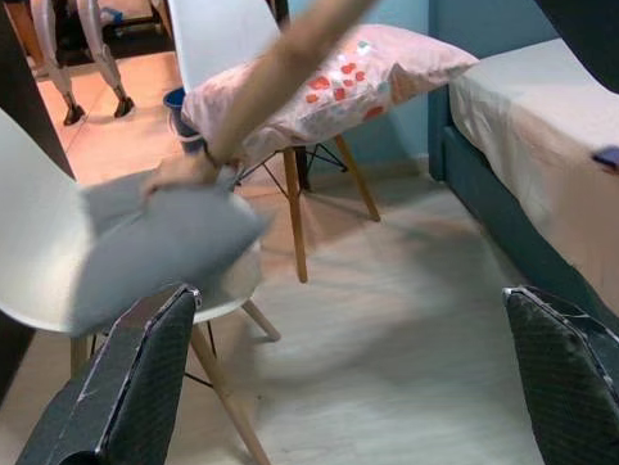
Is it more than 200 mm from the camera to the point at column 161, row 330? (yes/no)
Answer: No
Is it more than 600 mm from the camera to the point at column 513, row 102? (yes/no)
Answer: Yes
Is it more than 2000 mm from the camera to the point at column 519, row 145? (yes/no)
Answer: No
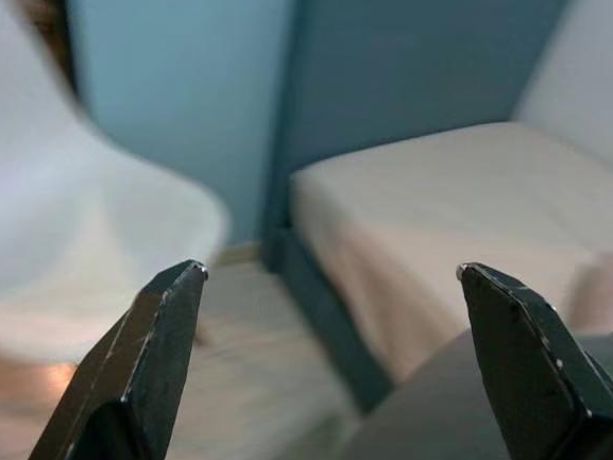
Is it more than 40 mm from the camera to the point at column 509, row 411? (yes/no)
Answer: Yes
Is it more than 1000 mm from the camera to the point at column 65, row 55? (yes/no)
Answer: No
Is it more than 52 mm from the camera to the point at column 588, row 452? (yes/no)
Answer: Yes
